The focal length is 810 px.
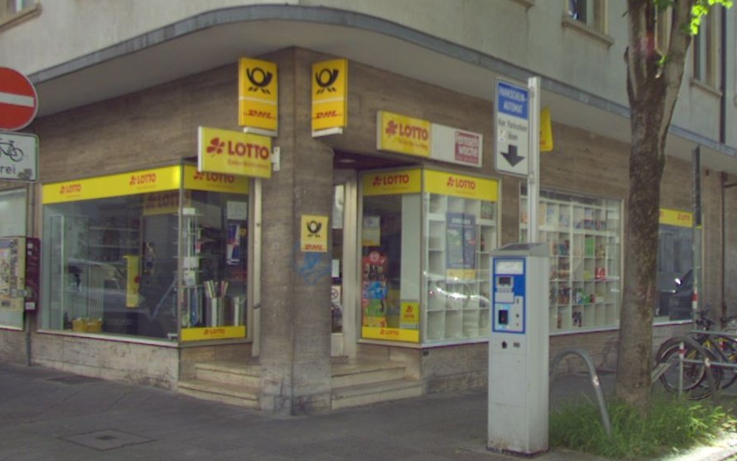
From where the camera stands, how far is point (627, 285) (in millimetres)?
7630

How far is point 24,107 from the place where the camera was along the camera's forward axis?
783 cm

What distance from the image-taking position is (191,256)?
9.78 m

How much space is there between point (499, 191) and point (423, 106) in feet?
5.86

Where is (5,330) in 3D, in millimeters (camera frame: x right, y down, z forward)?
(-5453, 1467, 12402)

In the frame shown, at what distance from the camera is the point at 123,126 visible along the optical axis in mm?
10303

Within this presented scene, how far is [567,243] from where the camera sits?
39.3ft

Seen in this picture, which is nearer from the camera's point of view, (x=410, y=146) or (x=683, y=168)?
(x=410, y=146)

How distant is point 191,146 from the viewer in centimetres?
926

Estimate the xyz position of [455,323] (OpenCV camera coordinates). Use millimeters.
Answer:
(1091, 1135, 10122)

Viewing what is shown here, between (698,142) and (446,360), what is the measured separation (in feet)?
22.4

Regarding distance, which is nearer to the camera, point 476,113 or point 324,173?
point 324,173

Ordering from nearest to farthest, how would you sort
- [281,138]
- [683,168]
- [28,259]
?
[281,138]
[28,259]
[683,168]

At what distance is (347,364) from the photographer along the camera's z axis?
9389mm

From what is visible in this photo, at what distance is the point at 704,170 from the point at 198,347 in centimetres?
1098

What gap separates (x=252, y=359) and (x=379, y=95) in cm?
334

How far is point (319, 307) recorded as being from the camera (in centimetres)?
820

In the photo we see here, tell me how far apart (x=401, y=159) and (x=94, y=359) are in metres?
4.69

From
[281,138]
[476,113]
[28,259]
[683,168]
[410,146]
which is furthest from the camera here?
[683,168]

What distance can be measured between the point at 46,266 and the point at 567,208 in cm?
765

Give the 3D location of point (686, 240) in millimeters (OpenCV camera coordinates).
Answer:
(6180, 194, 15619)

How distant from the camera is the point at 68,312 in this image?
39.0 ft

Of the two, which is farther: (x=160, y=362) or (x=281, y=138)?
(x=160, y=362)
